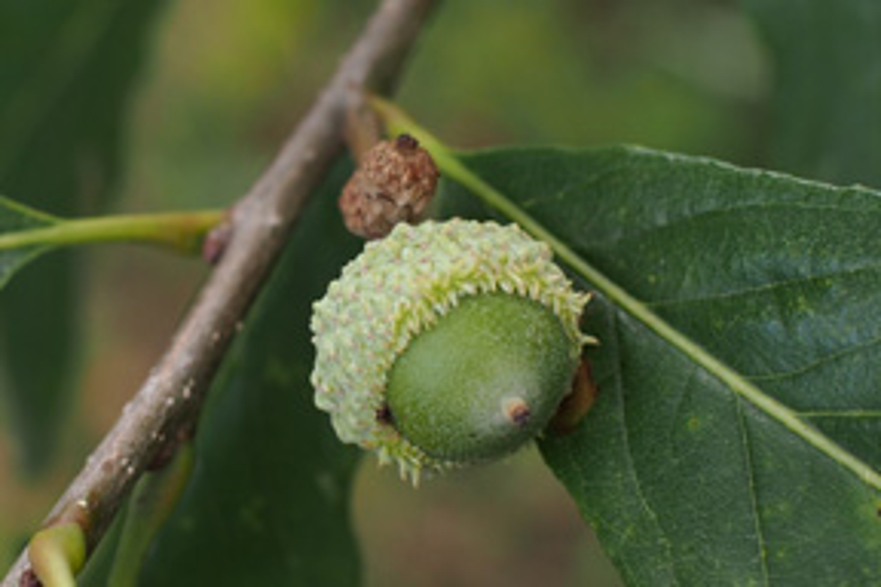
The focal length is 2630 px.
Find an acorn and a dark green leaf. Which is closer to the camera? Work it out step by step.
Acorn: at (448, 343), depth ≈ 15.9 cm
Dark green leaf: at (41, 59), depth ≈ 25.3 cm
Depths: 15.9 < 25.3
Closer: acorn
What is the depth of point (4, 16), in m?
0.251
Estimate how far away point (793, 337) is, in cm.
15.9
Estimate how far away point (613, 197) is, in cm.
16.7
